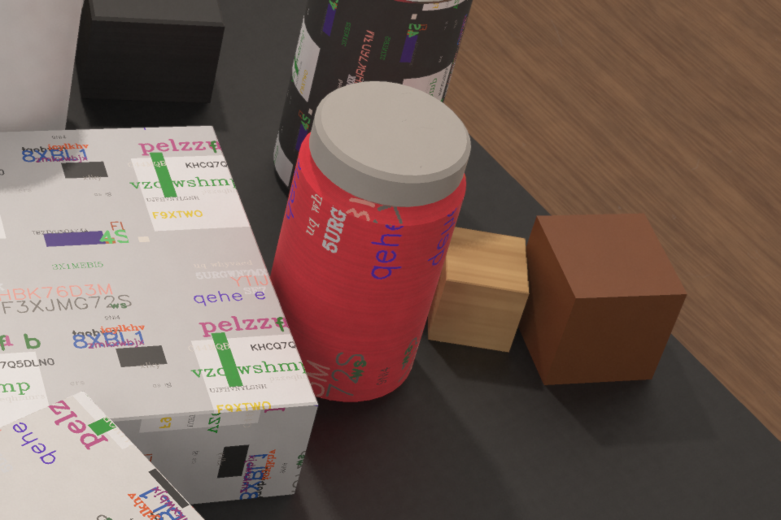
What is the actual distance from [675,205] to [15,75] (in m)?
1.41

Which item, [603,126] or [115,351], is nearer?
[115,351]

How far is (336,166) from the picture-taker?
727 mm

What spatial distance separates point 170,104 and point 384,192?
0.22 meters

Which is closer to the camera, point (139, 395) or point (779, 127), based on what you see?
point (139, 395)

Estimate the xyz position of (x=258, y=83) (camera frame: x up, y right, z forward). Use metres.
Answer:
(0.082, -0.061, 0.942)

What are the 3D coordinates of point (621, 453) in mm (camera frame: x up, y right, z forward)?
(-77, 92, 811)

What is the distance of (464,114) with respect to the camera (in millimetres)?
2171

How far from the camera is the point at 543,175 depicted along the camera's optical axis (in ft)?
6.96

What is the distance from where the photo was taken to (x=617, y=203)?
2.11 meters

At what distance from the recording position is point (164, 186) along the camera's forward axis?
79.6 cm

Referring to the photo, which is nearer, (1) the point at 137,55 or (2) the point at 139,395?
(2) the point at 139,395

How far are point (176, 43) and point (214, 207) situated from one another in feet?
0.42

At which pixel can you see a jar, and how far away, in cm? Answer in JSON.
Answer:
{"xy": [368, 234], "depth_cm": 73.5}

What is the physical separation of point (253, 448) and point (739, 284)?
138.2 cm

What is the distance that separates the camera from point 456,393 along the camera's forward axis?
0.82 meters

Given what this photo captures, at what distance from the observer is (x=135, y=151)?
808mm

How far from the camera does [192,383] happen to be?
0.72 metres
